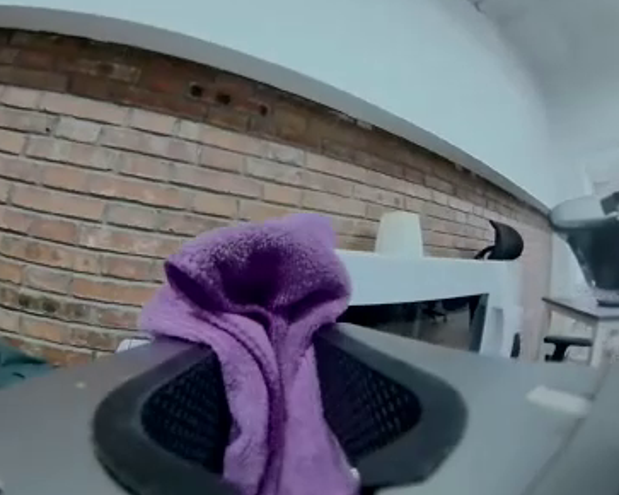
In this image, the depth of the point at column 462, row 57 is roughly 101.0 cm.
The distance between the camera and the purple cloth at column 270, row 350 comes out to 10.3 cm.
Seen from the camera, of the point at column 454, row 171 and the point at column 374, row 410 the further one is the point at column 454, row 171.
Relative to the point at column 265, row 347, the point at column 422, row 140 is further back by 77.8 cm.
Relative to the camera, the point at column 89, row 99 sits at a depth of 41.3 cm.
